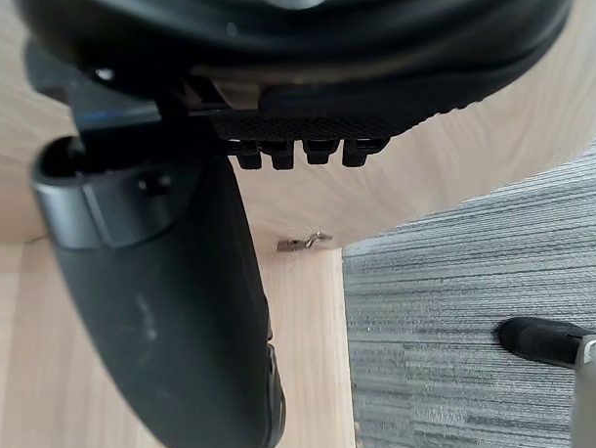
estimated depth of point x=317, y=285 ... 612 mm
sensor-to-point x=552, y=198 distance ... 499 mm
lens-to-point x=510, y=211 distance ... 527 mm
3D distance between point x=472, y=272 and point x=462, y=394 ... 218 mm
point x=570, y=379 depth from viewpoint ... 438 mm
